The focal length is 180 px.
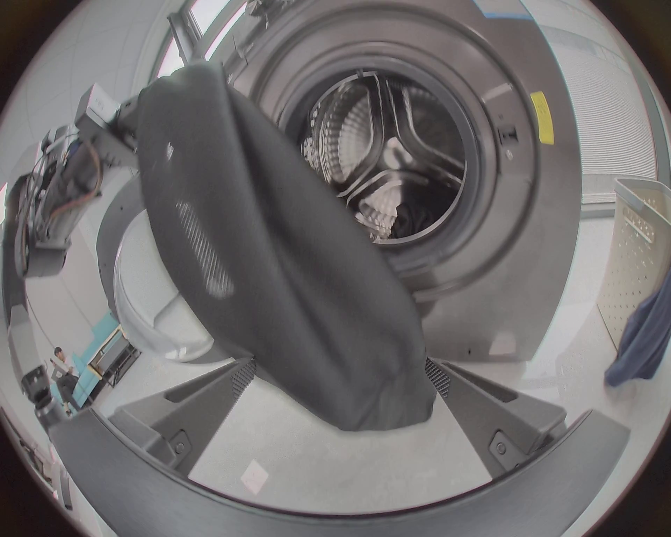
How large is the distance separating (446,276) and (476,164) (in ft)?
0.559

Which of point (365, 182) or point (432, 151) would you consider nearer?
point (432, 151)

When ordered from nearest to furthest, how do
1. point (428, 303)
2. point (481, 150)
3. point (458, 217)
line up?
1. point (481, 150)
2. point (458, 217)
3. point (428, 303)

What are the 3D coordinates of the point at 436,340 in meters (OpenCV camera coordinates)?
(0.224, 0.164, 0.358)

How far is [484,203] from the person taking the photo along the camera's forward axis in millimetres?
181

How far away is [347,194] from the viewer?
1.921 feet

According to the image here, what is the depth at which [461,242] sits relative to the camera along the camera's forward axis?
22.4cm

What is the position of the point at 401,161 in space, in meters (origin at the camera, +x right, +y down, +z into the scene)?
(0.174, -0.286, 0.430)

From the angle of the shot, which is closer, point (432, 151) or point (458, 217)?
point (458, 217)

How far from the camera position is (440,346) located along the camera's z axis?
0.363 m

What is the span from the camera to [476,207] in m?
0.188

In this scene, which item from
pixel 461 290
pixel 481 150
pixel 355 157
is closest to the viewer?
pixel 481 150

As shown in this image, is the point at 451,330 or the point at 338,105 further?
the point at 338,105

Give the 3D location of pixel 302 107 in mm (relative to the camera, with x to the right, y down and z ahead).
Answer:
(-51, -244, 219)

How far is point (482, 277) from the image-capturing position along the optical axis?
0.756ft

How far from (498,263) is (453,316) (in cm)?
13.5

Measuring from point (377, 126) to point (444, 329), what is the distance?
0.522 meters

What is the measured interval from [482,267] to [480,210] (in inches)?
3.41

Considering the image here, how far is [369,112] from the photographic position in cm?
39.5

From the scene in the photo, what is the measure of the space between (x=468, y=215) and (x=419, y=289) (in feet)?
0.506

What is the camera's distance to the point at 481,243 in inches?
8.23

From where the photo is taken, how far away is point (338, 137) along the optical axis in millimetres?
488

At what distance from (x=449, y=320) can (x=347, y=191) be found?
48.2 centimetres
